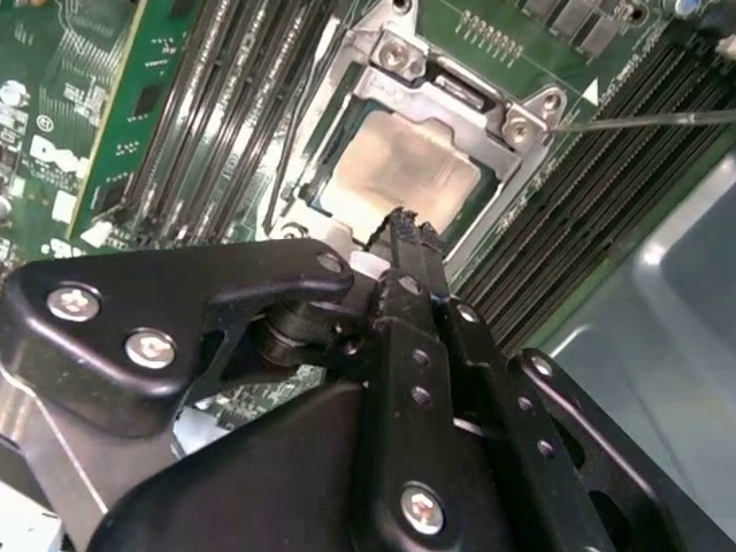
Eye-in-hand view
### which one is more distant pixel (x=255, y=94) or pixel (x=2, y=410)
pixel (x=255, y=94)

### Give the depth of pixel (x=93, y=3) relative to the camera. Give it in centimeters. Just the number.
15.3

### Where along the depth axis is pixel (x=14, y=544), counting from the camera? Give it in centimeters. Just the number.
22.2

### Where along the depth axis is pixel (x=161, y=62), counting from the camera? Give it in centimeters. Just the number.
14.6

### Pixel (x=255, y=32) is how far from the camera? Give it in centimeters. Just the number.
15.6

